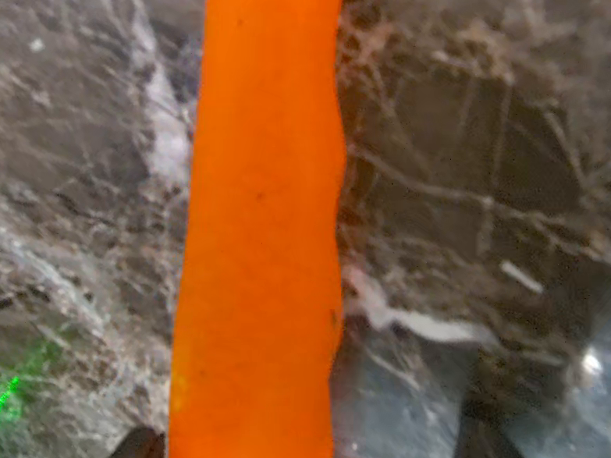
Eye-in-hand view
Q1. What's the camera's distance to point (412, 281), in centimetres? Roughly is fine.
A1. about 9cm

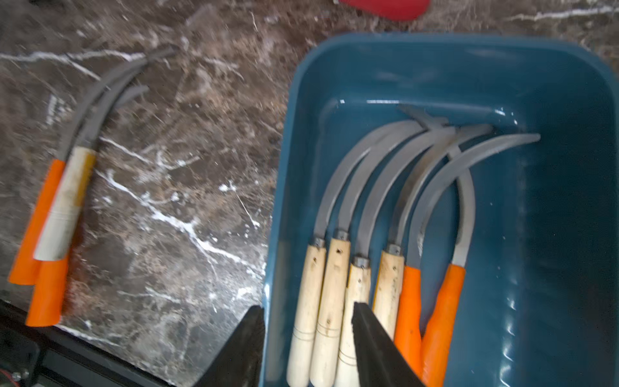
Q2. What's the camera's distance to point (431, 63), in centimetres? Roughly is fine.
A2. about 19cm

